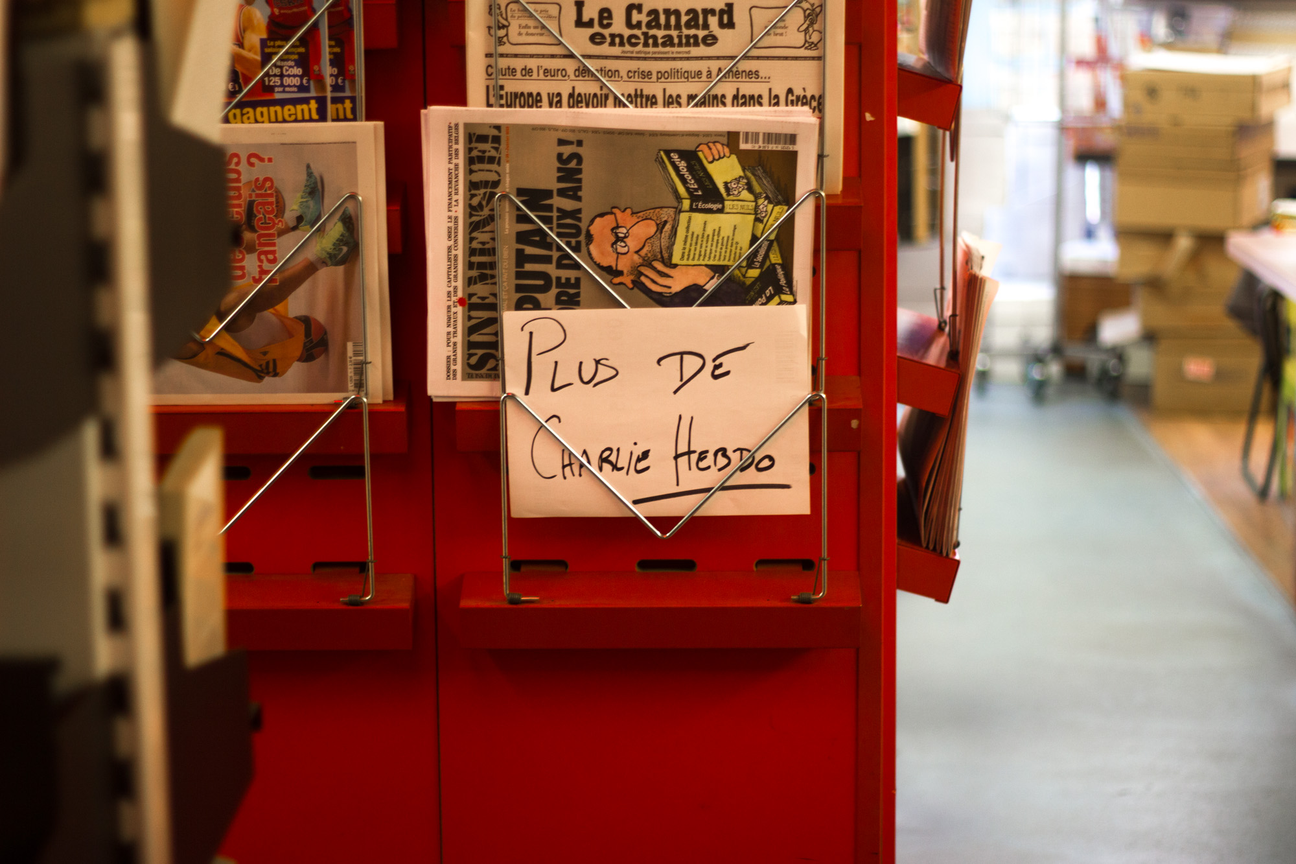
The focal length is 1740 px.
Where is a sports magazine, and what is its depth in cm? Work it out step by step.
Location: (307, 279)
Endpoints: (260, 401), (333, 124)
Span in the image = √((333 − 260)² + (401 − 124)²) = 286 px
True span ≈ 27.1 cm
Depth = focal length × true span ÷ span in the image = 1740 × 27.1 ÷ 286 = 164.9 cm
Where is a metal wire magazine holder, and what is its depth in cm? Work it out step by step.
Location: (608, 485)
Endpoints: (499, 408), (825, 400)
Span in the image = √((825 − 499)² + (408 − 400)²) = 326 px
True span ≈ 30.6 cm
Depth = focal length × true span ÷ span in the image = 1740 × 30.6 ÷ 326 = 163.3 cm
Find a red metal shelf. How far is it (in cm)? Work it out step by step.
Location: (654, 612)
Endpoints: (456, 616), (856, 608)
Span in the image = √((856 − 456)² + (616 − 608)²) = 400 px
True span ≈ 37.4 cm
Depth = focal length × true span ÷ span in the image = 1740 × 37.4 ÷ 400 = 162.7 cm
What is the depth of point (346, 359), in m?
1.658
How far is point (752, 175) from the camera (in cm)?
160.2
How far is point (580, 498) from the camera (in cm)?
163.1
